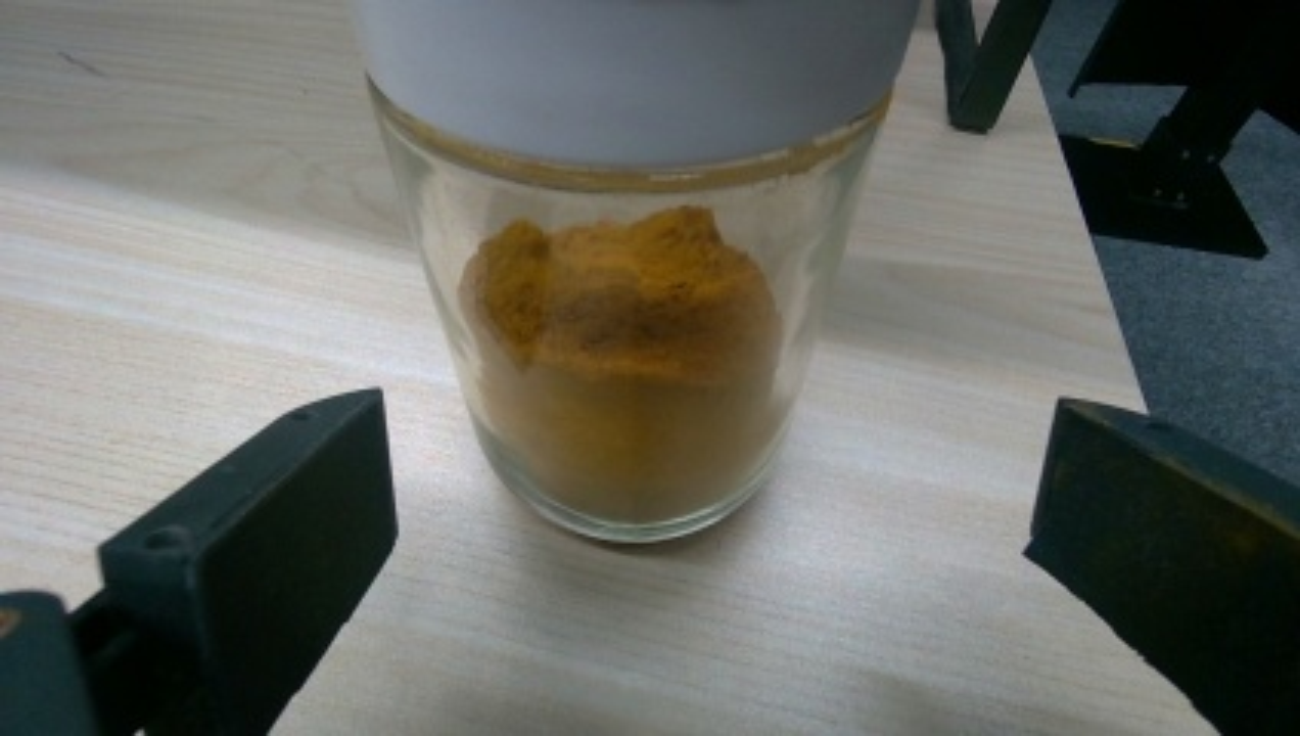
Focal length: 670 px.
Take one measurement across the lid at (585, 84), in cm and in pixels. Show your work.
True size ≈ 5.0 cm
Endpoints: (375, 84), (890, 84)
Apparent size = 890 − 375 = 515 px
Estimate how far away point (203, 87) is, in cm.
22.7
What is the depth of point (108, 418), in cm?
13.9
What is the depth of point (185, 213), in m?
0.183
